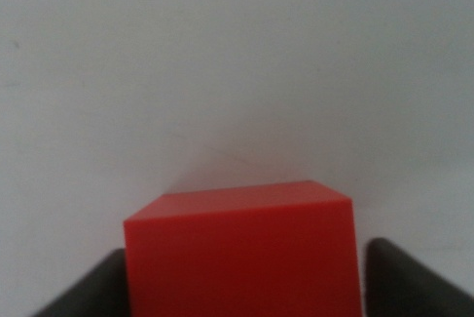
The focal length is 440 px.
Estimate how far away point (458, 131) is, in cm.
14.7
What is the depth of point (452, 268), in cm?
14.9
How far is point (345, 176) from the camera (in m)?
0.15
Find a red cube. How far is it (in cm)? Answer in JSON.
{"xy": [241, 253], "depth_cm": 10.1}
